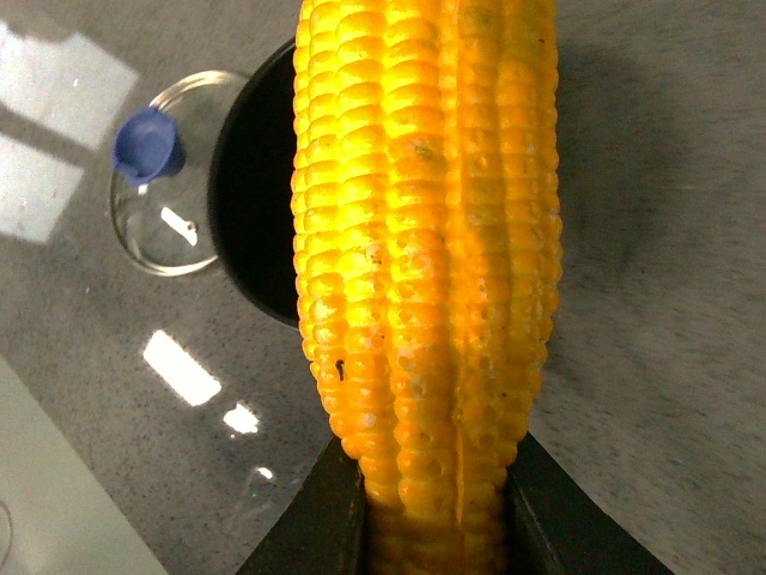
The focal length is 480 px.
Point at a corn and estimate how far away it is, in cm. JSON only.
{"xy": [426, 203], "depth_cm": 7.1}
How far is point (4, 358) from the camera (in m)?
0.43
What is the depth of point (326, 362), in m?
0.08
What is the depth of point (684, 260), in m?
0.25
